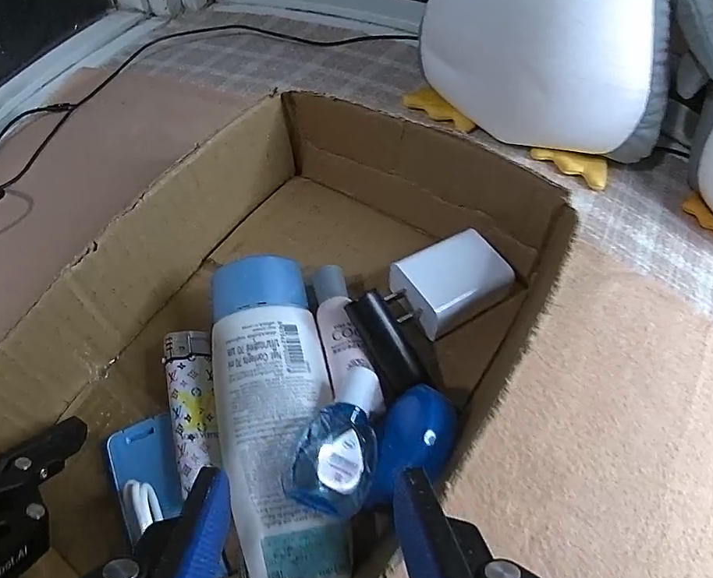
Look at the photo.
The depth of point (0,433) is one hundred sixty-seven millimetres.
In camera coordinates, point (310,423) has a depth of one hundred seventy-three millimetres.
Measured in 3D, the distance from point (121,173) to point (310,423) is two hundred forty-three millimetres.
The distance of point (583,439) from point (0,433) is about two hundred sixty-eight millimetres.
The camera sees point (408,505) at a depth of ninety-six millimetres.
